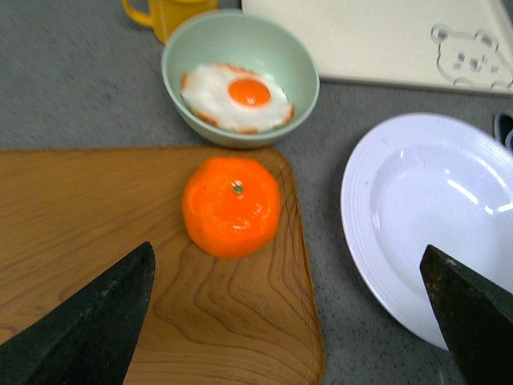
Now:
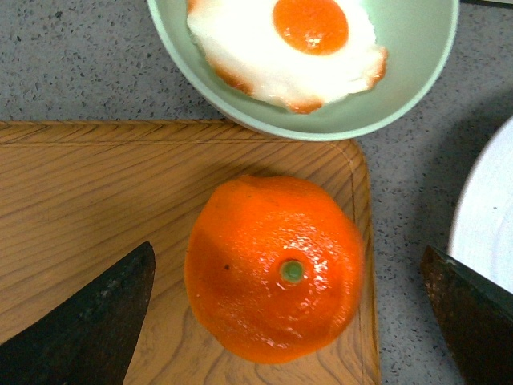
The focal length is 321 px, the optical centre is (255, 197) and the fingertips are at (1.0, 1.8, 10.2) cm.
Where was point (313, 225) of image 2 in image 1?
[250, 172]
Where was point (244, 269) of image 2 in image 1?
[213, 189]
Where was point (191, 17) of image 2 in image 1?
[183, 91]
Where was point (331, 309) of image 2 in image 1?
[262, 211]
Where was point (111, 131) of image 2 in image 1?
[136, 151]
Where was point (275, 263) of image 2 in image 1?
[229, 186]
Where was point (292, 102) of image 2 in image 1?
[240, 129]
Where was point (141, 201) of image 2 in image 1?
[154, 188]
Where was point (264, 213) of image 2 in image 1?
[223, 166]
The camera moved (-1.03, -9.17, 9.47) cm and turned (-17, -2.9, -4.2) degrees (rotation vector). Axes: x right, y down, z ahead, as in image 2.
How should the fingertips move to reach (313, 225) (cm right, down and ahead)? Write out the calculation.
Match in image 1: (250, 172)
Lens distortion: small
Corrected for the turn = (250, 172) rotated by (17, 2.9, 4.2) degrees = (272, 71)
Shift in y = 71 - 225 = -154 px
Pixels from centre = 71 - 197 = -126 px
Depth = (focal length * move down - pixels from centre * move ahead) / shift = (321 * (-9.17) - (-126) * 9.47) / (-154) = (-2943.57 - (-1193.22)) / (-154) = -1750.35 / (-154) = 11.4 cm
Right of the camera = (x - centre x) * depth / focal length = (313 - 255) * 11.4 / 321 = 2.1 cm
Down from the camera = (y - centre y) * depth / focal length = (225 - 197) * 11.4 / 321 = 1.0 cm
From the fingertips = (right, down, depth) - fingertips = (2.1, 1.0, 11.4) - (1.0, 1.8, 10.2) = (1.1, -0.8, 1.2) cm
Between the fingers? maybe
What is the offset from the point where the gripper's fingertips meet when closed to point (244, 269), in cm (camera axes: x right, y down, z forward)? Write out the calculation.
Match in image 1: (213, 189)
Lens distortion: small
Corrected for the turn = (213, 189) rotated by (17, 2.9, 4.2) degrees = (232, 88)
Shift in y = 88 - 269 = -181 px
Pixels from centre = 88 - 197 = -109 px
Depth = (focal length * move down - pixels from centre * move ahead) / shift = (321 * (-9.17) - (-109) * 9.47) / (-181) = (-2943.57 - (-1032.23)) / (-181) = -1911.34 / (-181) = 10.6 cm
Right of the camera = (x - centre x) * depth / focal length = (244 - 255) * 10.6 / 321 = -0.4 cm
Down from the camera = (y - centre y) * depth / focal length = (269 - 197) * 10.6 / 321 = 2.4 cm
From the fingertips = (right, down, depth) - fingertips = (-0.4, 2.4, 10.6) - (1.0, 1.8, 10.2) = (-1.4, 0.6, 0.4) cm
Between the fingers? yes
